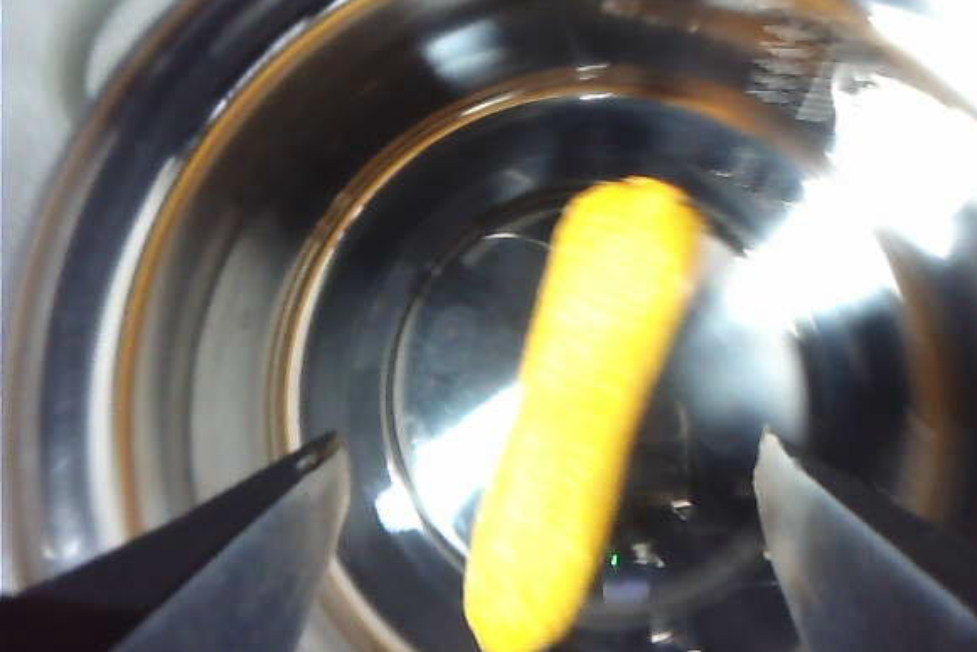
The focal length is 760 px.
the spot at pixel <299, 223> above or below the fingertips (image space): Above.
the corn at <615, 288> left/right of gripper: Right.
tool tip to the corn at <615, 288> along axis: 3 inches.
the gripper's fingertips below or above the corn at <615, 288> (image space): Below.
